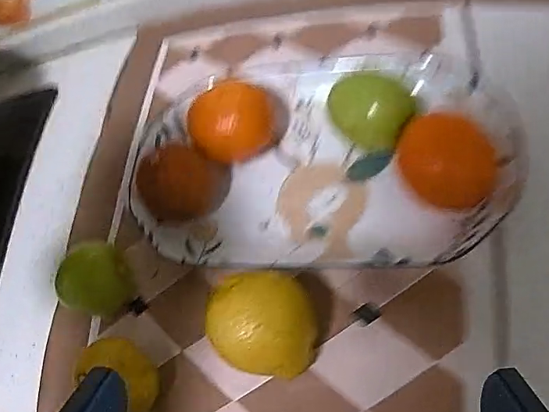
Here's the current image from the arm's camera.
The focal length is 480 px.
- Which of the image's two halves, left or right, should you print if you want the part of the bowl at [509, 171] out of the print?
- Left.
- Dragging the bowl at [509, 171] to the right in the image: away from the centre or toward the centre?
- Away from the centre.
